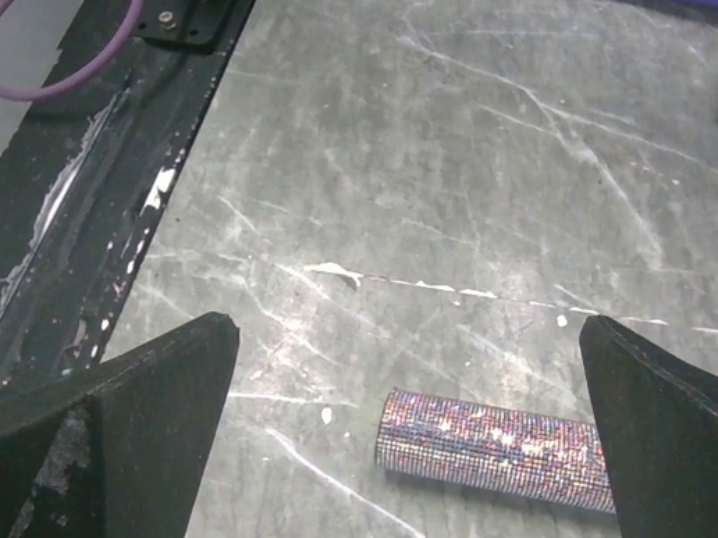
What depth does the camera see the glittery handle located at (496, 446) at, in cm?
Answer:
27.7 cm
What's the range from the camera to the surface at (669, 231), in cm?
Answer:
35.7 cm
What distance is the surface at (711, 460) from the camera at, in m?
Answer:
0.078 m
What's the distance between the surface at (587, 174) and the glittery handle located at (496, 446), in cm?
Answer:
19.8 cm
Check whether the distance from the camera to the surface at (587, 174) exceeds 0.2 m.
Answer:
yes
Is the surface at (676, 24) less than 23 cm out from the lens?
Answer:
no
